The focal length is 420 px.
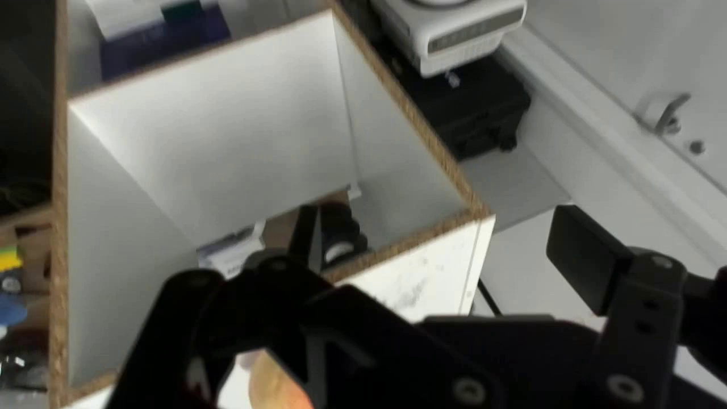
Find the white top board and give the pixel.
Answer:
[421, 272]

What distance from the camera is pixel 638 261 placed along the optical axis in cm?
11.7

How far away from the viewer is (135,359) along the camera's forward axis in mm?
80

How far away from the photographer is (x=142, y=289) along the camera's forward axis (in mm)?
407

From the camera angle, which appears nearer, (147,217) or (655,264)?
(655,264)

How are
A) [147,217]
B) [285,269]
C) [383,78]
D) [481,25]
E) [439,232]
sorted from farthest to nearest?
[481,25], [147,217], [383,78], [439,232], [285,269]

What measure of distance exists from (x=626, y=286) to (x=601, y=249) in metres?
0.034

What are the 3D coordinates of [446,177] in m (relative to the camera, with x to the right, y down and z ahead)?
(0.061, -0.022, 0.314)

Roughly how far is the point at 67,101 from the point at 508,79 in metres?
1.251

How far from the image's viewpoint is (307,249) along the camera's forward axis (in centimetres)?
12.5

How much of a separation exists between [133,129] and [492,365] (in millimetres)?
480

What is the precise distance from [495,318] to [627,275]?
4.2 centimetres

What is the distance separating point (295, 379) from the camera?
11.2cm

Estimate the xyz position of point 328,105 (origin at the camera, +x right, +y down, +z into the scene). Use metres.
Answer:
(-0.046, -0.126, 0.517)

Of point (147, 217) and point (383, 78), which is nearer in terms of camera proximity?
point (383, 78)

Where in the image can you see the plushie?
[276, 389]

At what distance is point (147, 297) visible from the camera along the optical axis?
410 mm

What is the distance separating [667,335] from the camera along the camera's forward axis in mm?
82

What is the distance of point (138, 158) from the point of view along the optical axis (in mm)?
484
